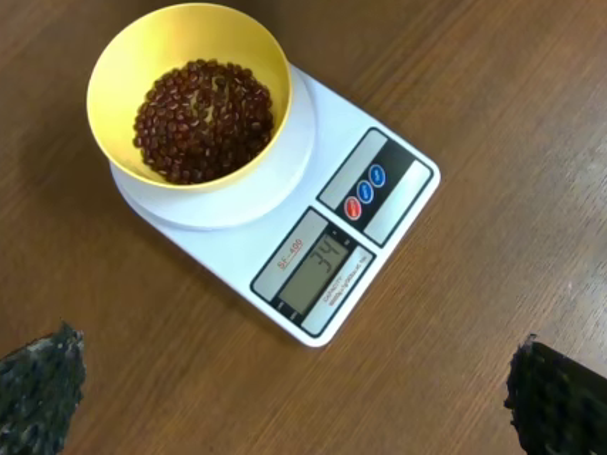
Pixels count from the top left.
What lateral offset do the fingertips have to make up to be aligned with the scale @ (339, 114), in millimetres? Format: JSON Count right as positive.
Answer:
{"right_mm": 25}
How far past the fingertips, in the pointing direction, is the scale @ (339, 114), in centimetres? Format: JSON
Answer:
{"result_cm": 25.3}
